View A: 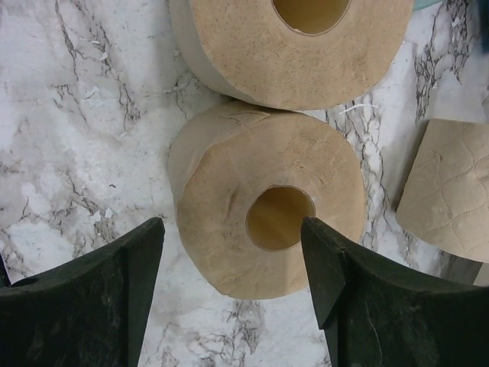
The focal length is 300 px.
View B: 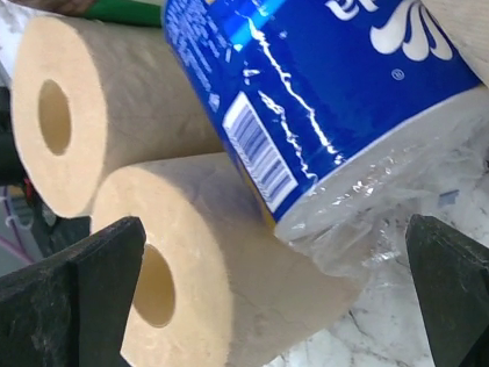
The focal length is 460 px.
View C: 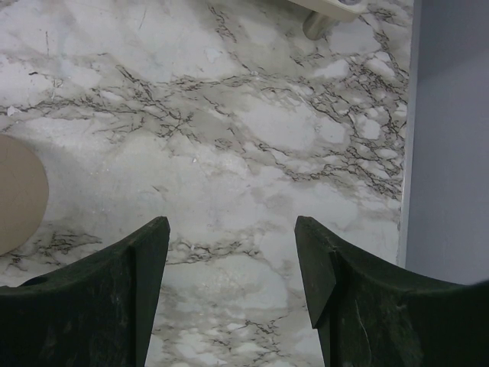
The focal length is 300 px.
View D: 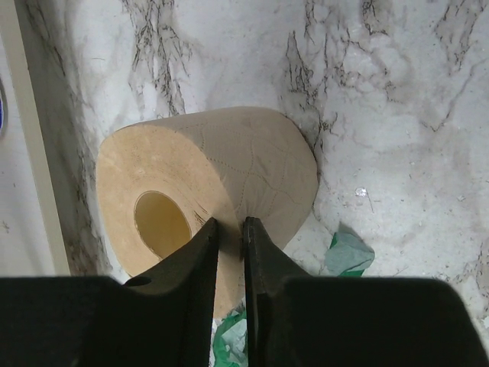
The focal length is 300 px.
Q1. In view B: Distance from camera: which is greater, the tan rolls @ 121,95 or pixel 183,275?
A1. tan rolls @ 121,95

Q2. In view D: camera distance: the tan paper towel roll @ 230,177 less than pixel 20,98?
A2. yep

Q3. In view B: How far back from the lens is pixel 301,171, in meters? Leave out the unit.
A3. 0.145

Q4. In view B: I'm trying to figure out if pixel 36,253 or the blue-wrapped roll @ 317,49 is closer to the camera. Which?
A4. blue-wrapped roll @ 317,49

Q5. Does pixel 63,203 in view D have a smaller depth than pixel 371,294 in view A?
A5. nope

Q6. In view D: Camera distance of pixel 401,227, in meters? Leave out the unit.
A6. 0.203

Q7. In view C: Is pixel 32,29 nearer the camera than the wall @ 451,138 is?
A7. yep

